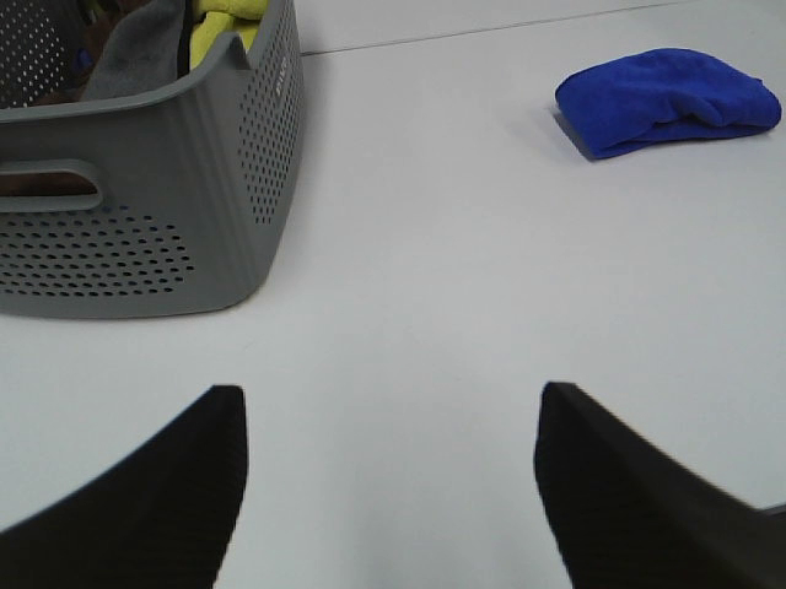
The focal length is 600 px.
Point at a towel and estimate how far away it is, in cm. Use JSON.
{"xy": [631, 103], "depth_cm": 52.9}
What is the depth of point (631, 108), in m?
0.53
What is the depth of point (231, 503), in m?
0.11
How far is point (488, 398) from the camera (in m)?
0.40
